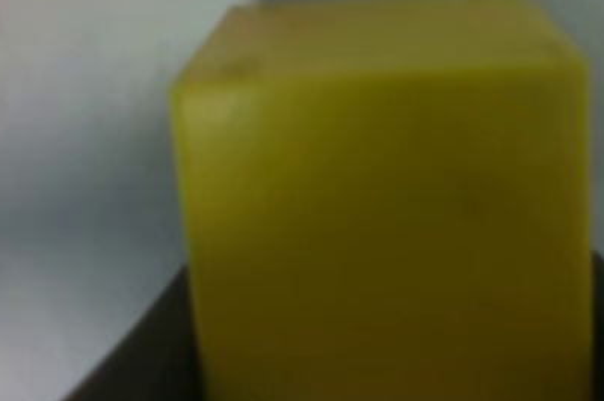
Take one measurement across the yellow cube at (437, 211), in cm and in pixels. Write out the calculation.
Real span ~ 3.9 cm
Edges: (185, 215), (589, 209)
Apparent span = sqrt((589 - 185)**2 + (215 - 209)**2) = 404 px
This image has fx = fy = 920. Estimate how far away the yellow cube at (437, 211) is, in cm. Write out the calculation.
Depth = focal length * real span / apparent span = 920 * 3.9 / 404 = 8.9 cm
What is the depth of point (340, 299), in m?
0.090
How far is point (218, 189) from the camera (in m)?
0.089
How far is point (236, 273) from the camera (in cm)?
9.0
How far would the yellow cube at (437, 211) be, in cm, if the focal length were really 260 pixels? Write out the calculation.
Depth = focal length * real span / apparent span = 260 * 3.9 / 404 = 2.5 cm
